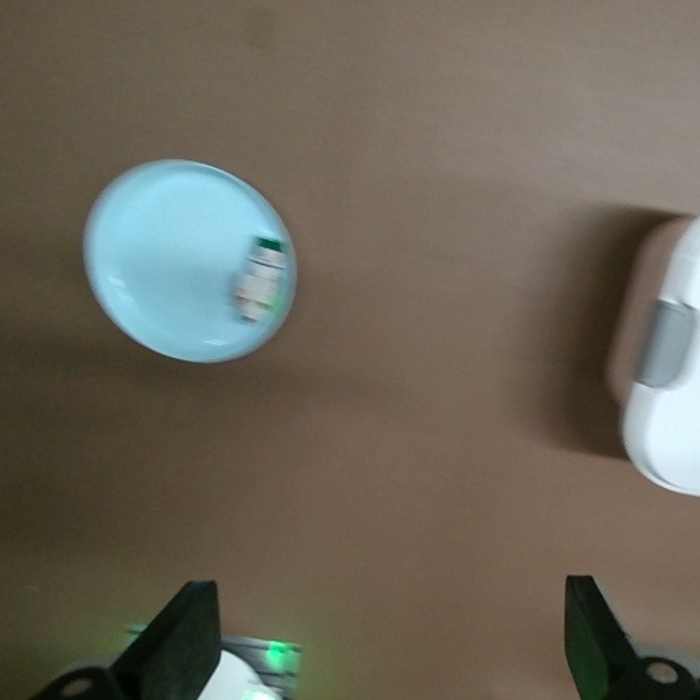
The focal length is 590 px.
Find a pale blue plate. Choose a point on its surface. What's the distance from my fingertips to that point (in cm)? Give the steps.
Where the fingertips would meet: at (395, 592), depth ≈ 16.4 cm
Pale blue plate: at (173, 231), depth ≈ 54.6 cm
Ahead = object depth − fingertip depth = 54.6 − 16.4 = 38.2 cm
Right of the fingertips ≈ -23.1 cm
Down from the fingertips ≈ -19.2 cm
Straight-line distance = √(ahead² + right² + down²) = √(38.2² + (-23.1)² + (-19.2)²) = 48.6 cm
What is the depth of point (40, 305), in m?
0.563
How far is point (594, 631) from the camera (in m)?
0.120
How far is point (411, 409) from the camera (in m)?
0.610
